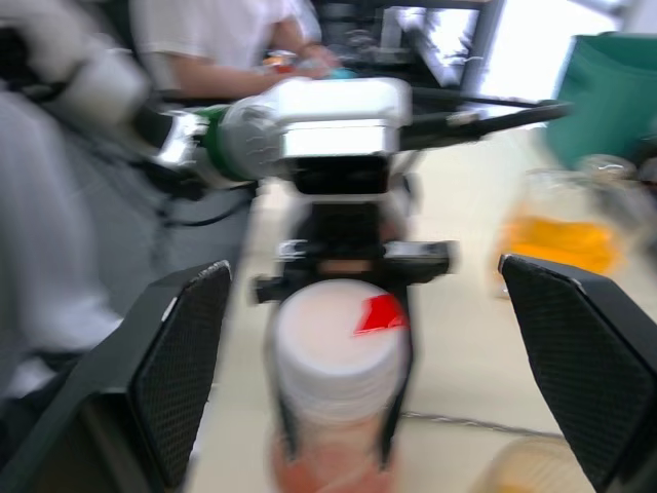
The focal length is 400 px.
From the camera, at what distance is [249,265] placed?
1.293ft

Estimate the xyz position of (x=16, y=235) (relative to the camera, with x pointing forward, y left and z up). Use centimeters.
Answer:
(81.3, 64.2, 1.5)

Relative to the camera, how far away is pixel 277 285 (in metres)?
0.183

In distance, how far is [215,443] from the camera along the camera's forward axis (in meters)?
0.270

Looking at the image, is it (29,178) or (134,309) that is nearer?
(134,309)

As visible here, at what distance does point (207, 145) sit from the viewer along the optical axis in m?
0.303

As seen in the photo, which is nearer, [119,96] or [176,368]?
[176,368]

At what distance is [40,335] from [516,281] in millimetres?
1090

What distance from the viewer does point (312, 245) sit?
0.177m

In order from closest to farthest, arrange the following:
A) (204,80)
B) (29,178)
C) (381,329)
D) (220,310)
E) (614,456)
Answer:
1. (614,456)
2. (220,310)
3. (381,329)
4. (29,178)
5. (204,80)

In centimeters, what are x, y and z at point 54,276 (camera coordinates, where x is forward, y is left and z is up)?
(87.7, 60.7, -7.5)

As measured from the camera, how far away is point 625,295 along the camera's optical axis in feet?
0.233

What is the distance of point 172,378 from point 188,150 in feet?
0.922

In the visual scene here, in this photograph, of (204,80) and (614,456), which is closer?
(614,456)

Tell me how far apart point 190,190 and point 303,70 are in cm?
81.4

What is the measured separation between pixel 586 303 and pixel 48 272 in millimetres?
1034

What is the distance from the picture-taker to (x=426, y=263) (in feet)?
0.580

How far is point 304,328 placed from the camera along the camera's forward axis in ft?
0.410

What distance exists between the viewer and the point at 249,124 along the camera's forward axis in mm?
270

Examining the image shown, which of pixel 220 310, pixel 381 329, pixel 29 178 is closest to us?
pixel 220 310

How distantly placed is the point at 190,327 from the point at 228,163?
24.4 centimetres

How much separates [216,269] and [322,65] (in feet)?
3.573

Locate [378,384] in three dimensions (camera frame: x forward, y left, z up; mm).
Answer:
(117, -14, -41)
